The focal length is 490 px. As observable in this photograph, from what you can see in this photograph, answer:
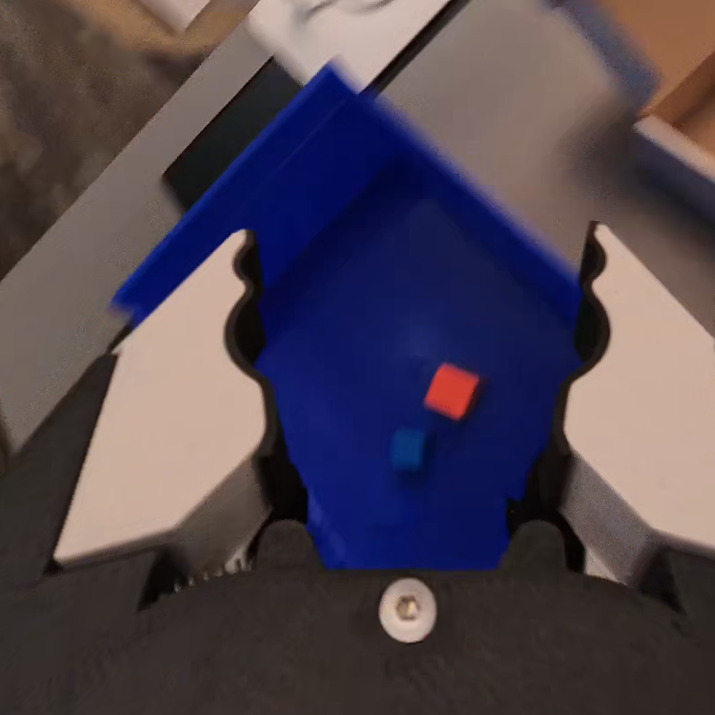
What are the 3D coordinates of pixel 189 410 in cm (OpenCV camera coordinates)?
(-2.5, 0.7, 8.4)

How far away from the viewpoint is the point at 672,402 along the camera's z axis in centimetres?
7.4

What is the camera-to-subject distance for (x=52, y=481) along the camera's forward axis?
7.8 cm

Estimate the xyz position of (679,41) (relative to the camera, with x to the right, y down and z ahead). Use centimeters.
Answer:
(17.4, -17.1, 21.8)

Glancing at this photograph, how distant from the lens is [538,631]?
5.2 cm

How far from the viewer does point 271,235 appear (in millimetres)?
359

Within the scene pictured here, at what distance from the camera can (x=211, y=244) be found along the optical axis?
1.108ft

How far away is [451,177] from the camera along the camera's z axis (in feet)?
0.812

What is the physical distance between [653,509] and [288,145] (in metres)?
0.297

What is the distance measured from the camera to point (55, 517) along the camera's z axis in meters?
0.073

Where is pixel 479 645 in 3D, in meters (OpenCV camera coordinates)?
(0.012, 0.027, 0.052)

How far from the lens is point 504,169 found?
1.056ft

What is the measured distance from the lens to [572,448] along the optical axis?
70 mm
